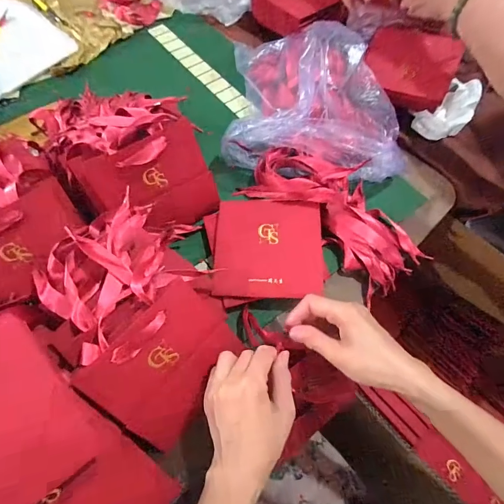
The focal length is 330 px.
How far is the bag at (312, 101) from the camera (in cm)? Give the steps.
Endpoints: (221, 153), (402, 153)
Real span ≈ 29.1 cm
Span in the image = 402 - 221 = 181 px
Depth = focal length · real span / span in the image = 330 · 29.1 / 181 = 53.1 cm
